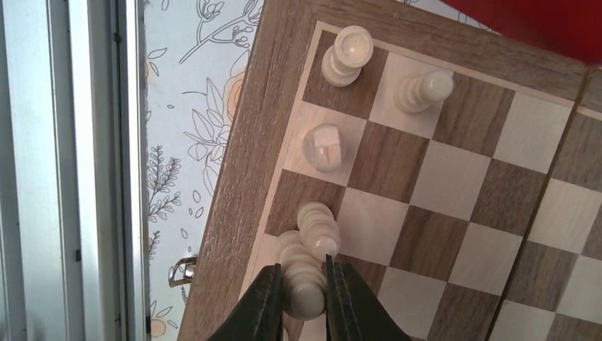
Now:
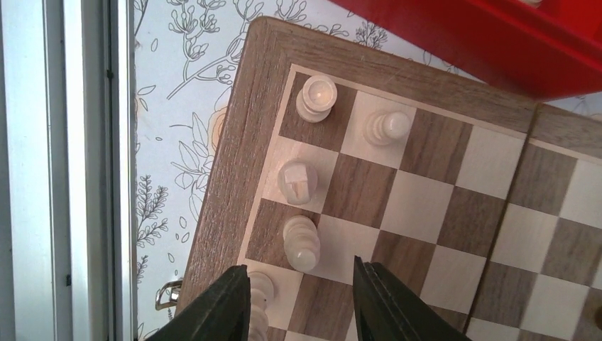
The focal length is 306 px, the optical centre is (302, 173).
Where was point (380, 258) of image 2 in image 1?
[408, 235]
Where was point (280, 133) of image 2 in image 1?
[304, 98]
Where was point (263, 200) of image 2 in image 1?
[284, 171]
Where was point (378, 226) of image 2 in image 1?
[408, 200]
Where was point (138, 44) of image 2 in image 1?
[147, 2]
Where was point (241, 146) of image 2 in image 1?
[261, 112]
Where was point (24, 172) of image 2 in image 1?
[29, 141]
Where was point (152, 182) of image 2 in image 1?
[164, 153]
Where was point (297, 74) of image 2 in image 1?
[323, 32]
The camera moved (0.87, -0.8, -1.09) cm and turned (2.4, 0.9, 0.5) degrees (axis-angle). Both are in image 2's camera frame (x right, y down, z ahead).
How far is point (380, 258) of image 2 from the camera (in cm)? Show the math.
Same point in image 1: (408, 235)
Lens distortion: small
With the camera's turn undone = (408, 235) rotated by (-2.4, -0.9, -0.5) degrees = (404, 247)
Disparity in x = 404 - 380 = 24 px
Pixels from centre = 404 - 302 = 102 px
Depth = (focal length * move right - pixels from centre * move ahead) / disparity = (306 * 0.87 - 102 * (-1.09)) / 24 = (266.22 - (-111.18)) / 24 = 377.4 / 24 = 15.7 cm
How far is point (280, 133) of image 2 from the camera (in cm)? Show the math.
Same point in image 1: (304, 98)
Lens distortion: small
With the camera's turn undone = (304, 98) rotated by (-2.4, -0.9, -0.5) degrees = (299, 111)
Disparity in y = 111 - 133 = -22 px
Pixels from centre = 111 - 173 = -62 px
Depth = (focal length * move down - pixels from centre * move ahead) / disparity = (306 * (-0.8) - (-62) * (-1.09)) / (-22) = (-244.8 - 67.58) / (-22) = -312.38 / (-22) = 14.2 cm
